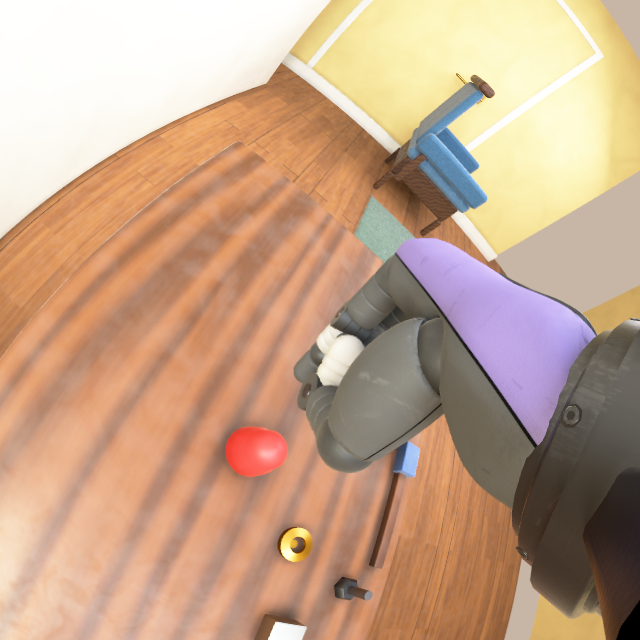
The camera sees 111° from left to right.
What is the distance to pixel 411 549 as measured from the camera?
1.43m

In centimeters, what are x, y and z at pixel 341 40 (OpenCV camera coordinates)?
(21.6, -280.7, 247.7)

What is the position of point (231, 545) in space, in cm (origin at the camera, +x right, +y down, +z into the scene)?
(-9.5, 24.3, 29.0)

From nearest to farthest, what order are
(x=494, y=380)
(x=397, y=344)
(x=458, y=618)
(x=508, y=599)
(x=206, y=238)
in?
(x=494, y=380) < (x=397, y=344) < (x=206, y=238) < (x=458, y=618) < (x=508, y=599)

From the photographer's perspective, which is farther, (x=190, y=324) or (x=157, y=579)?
(x=190, y=324)

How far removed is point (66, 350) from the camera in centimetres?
26.8

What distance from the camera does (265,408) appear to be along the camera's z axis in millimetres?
385

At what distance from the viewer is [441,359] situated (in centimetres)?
7.5

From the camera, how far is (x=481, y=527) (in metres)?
1.84

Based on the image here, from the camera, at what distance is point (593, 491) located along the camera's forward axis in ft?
0.10

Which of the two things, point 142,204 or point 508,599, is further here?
point 508,599

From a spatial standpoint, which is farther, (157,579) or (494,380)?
(157,579)

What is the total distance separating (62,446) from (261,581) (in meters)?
0.26

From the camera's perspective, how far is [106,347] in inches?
11.69

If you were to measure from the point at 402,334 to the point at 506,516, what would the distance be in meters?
2.97

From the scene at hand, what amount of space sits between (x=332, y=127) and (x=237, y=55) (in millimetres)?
1343

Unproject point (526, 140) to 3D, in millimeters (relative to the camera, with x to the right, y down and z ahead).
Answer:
(2143, -1863, 2602)

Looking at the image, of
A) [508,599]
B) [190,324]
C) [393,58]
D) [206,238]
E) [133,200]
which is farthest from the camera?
[393,58]

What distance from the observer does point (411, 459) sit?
464 millimetres

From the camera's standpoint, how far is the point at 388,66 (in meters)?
2.56

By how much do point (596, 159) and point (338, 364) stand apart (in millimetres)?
4088

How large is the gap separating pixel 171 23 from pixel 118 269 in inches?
49.24

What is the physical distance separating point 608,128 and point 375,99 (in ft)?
8.39
